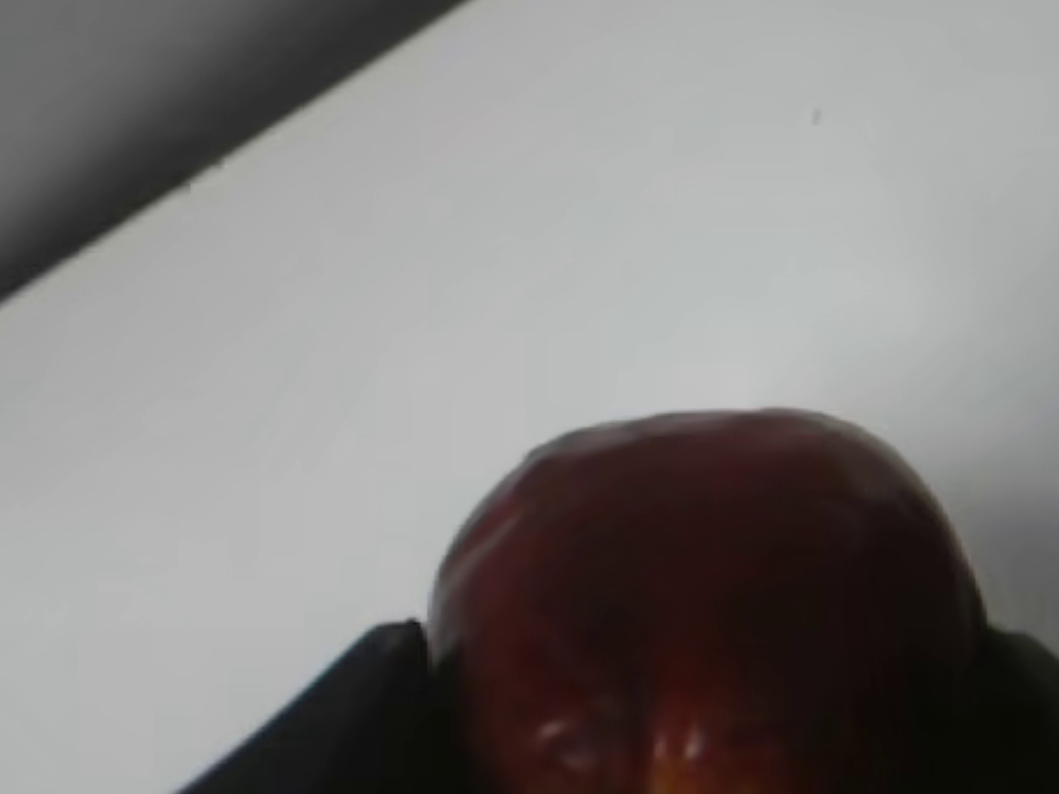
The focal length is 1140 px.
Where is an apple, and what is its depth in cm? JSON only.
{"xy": [707, 618], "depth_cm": 9.8}
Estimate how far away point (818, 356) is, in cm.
32.8
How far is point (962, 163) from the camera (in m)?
0.320
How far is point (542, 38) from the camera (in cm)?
35.8
